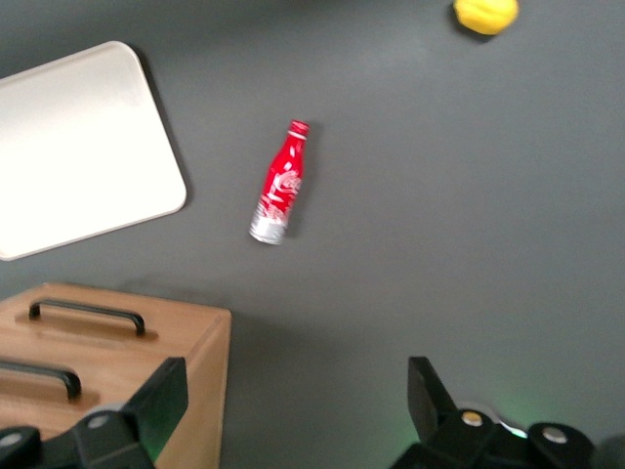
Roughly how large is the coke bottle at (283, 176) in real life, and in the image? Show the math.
Physical size: about 19.2 cm
Edges: (263, 242), (301, 122)
Size in the image = sqrt((301 - 263)^2 + (242 - 122)^2) = 126 px
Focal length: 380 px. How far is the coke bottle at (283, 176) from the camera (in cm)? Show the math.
Distance from the camera = focal length * physical size / size in the image = 380 * 19.2 / 126 = 57.9 cm
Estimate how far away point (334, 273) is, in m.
0.63
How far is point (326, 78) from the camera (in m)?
0.56
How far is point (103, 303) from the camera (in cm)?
61.3
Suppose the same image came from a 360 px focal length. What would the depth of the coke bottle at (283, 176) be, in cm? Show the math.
Distance from the camera = focal length * physical size / size in the image = 360 * 19.2 / 126 = 54.9 cm
